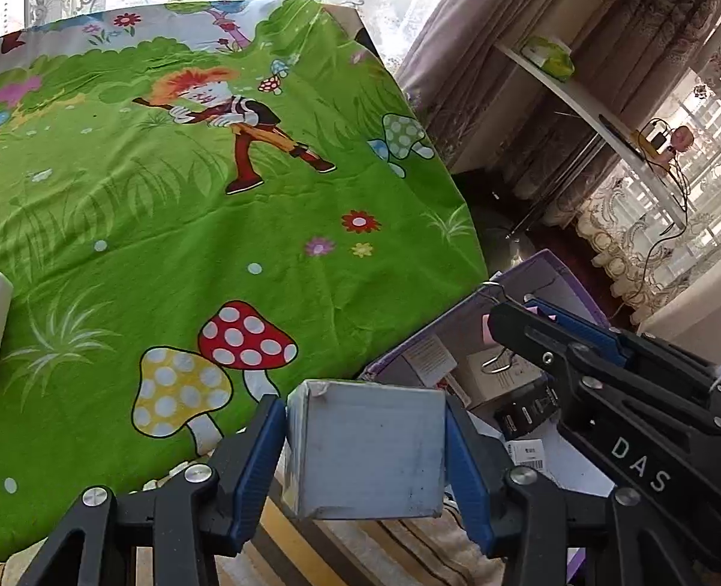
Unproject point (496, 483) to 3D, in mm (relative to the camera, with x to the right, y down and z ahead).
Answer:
(31, 43, 72)

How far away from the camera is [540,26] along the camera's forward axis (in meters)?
0.792

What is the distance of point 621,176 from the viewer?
4.095 ft

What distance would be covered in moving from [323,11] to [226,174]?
27.8 centimetres

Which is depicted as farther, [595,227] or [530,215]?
[595,227]

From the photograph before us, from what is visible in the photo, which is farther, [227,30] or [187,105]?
[227,30]

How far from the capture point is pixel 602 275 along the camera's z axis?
145.0cm

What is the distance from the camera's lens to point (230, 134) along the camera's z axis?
0.329 meters

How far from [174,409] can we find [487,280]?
28.9 centimetres

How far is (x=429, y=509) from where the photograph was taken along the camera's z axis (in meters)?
0.087

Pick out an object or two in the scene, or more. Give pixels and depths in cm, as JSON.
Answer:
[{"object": "grey box", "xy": [369, 450], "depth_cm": 9.1}, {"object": "green-clothed worktop", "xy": [246, 203], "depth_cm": 28.7}]

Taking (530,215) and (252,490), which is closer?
(252,490)

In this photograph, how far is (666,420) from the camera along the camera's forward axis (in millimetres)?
66

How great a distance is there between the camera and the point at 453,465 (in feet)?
0.291

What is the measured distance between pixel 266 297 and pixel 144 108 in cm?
27.7

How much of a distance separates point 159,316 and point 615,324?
1.804 metres

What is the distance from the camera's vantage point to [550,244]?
5.375ft

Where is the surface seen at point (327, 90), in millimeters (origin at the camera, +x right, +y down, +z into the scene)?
(-38, -235, 383)
